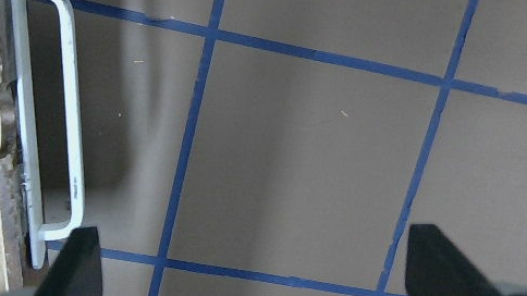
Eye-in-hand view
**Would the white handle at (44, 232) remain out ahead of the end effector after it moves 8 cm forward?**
yes

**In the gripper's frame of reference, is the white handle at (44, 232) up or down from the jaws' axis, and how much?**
down by 7.3 cm

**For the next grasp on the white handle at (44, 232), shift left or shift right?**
left

